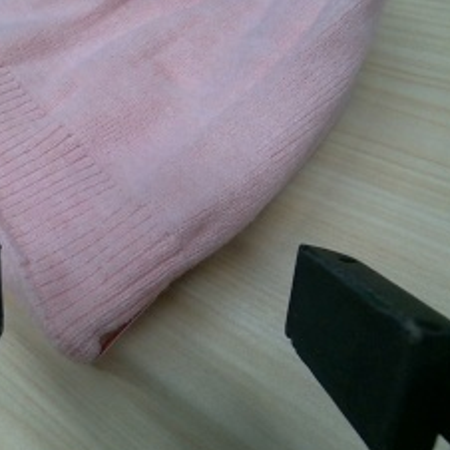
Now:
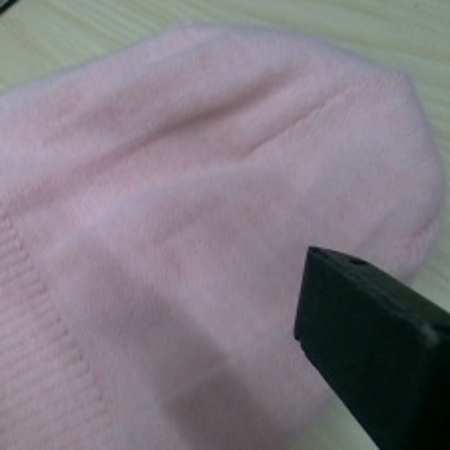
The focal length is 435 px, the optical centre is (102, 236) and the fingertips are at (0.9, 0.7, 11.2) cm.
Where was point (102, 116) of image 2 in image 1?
out of view
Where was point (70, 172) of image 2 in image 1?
[60, 27]
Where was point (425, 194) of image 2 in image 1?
out of view
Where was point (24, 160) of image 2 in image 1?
[16, 22]
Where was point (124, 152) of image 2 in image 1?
[107, 9]
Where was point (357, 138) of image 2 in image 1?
out of view
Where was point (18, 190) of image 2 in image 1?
[13, 40]
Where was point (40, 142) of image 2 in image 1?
[30, 8]
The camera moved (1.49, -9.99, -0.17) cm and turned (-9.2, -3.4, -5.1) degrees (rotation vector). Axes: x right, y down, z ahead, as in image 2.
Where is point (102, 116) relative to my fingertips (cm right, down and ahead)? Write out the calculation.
Same point in image 1: out of view, so can't triangulate
Estimated depth ≈ 18.0 cm
Right of the camera = (x - centre x) · depth / focal length = (102 - 102) · 18.0 / 435 = 0.0 cm
Down from the camera = (y - centre y) · depth / focal length = (116 - 236) · 18.0 / 435 = -5.0 cm
Offset = (right, down, depth) - fingertips = (0.0, -5.0, 18.0) - (0.9, 0.7, 11.2) = (-0.9, -5.7, 6.8) cm
Would closing now pinch that exact spot? no
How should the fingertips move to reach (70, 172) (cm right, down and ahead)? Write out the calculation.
Same point in image 1: (60, 27)
Lens distortion: small
With the camera's turn undone = (60, 27) rotated by (9.2, 3.4, 5.1) degrees = (107, -68)
Parallax in y = -68 - 172 = -240 px
Pixels from centre = -68 - 236 = -304 px
Depth = (focal length · move down - pixels from centre · move ahead) / parallax = (435 · (-9.99) - (-304) · (-0.17)) / (-240) = (-4345.65 - 51.68) / (-240) = -4397.33 / (-240) = 18.3 cm
Right of the camera = (x - centre x) · depth / focal length = (70 - 102) · 18.3 / 435 = -1.3 cm
Down from the camera = (y - centre y) · depth / focal length = (172 - 236) · 18.3 / 435 = -2.7 cm
Offset = (right, down, depth) - fingertips = (-1.3, -2.7, 18.3) - (0.9, 0.7, 11.2) = (-2.2, -3.4, 7.1) cm
Would closing now pinch that exact spot? no
